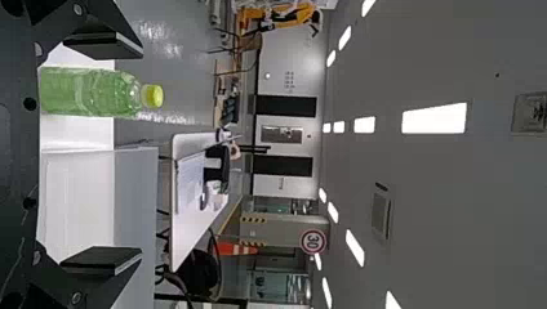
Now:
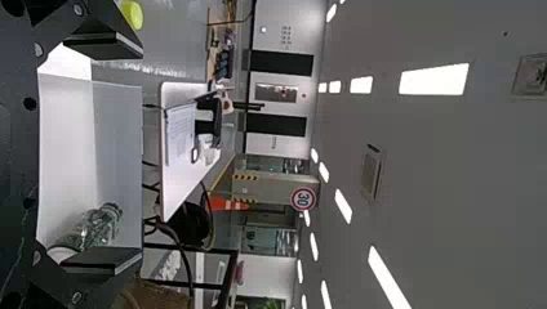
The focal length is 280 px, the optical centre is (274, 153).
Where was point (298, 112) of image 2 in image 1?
[304, 152]
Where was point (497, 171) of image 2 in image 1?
[509, 209]
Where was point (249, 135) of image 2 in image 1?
[256, 177]
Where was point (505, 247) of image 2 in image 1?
[531, 292]
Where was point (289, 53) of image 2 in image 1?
[293, 96]
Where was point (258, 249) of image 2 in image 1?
[268, 296]
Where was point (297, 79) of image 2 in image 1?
[302, 120]
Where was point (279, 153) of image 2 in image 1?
[286, 194]
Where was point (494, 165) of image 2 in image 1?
[506, 202]
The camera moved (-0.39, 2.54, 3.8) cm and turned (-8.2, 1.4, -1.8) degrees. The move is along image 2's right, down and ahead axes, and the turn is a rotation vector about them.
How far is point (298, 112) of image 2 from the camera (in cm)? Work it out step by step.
Same point in image 1: (304, 152)
Lens distortion: small
Without the rotation = (304, 152) rotated by (8.2, -1.4, 1.8) degrees = (298, 113)
Shift in y = 113 - 112 = 1 px, too small to triangulate
Estimated depth ~ 851.8 cm
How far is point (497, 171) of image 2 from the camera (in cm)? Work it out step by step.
Same point in image 1: (509, 209)
Lens distortion: small
Without the rotation = (509, 209) rotated by (8.2, -1.4, 1.8) degrees = (492, 174)
Shift in x = 492 - 497 = -5 px, too small to triangulate
Estimated depth ~ 184.0 cm
